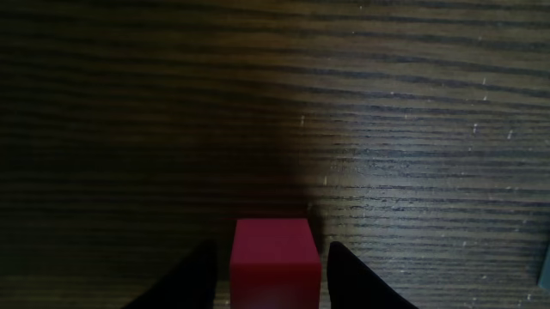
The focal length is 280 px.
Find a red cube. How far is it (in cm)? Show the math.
Position in the image: (276, 262)
Edge pixels: (230, 263), (320, 263)
Size in the image = 320 − 230 = 90 px
Actual size ≈ 2.5 cm
Depth = focal length × actual size / size in the image = 280 × 2.5 / 90 = 7.8 cm
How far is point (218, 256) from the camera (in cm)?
10.6
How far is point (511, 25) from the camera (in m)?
0.089
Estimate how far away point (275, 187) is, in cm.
10.0
